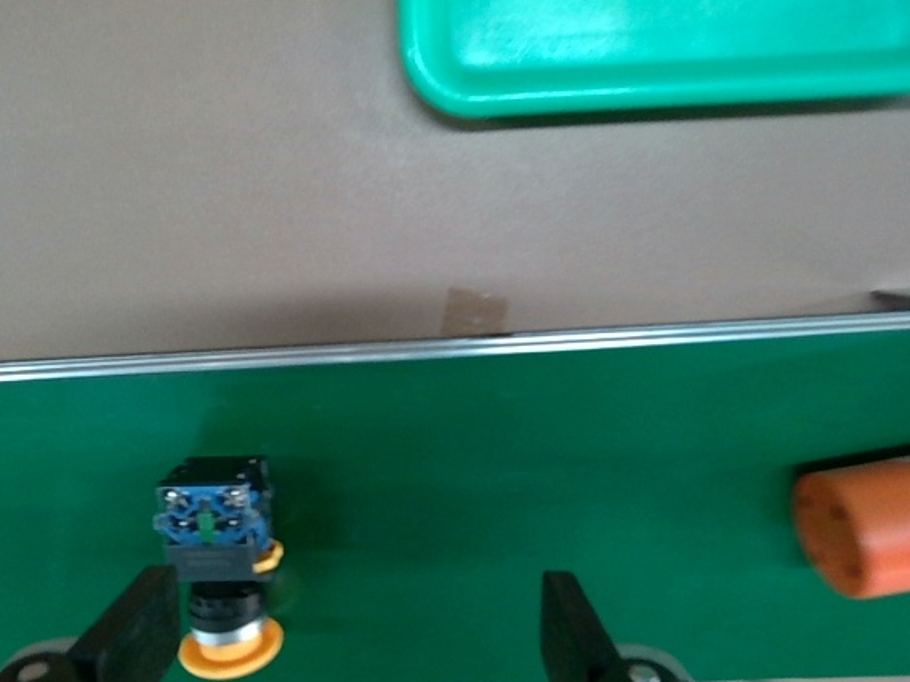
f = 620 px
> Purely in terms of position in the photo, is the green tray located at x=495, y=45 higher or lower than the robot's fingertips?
higher
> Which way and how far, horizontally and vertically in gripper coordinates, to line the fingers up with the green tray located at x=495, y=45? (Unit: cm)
5.0 right and 18.3 up
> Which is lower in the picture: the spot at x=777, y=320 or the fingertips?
the fingertips
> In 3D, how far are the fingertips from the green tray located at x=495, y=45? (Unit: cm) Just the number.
22.6
